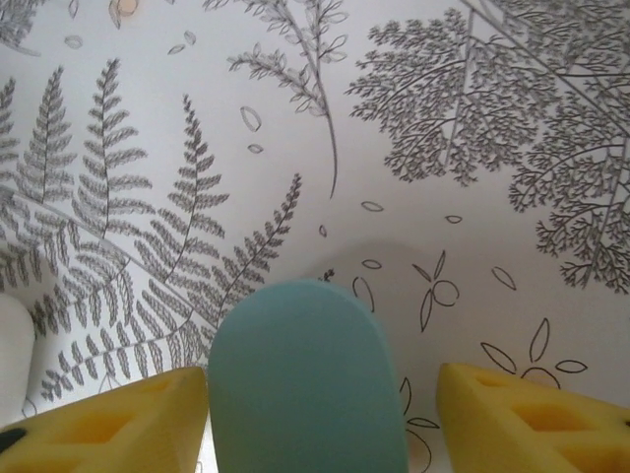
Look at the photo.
In the left-right direction, the teal earbud at 305,384 is displaced from the claw by 0.4 cm left.
From where the picture was taken, the teal earbud at 305,384 is about 7.8 cm away.
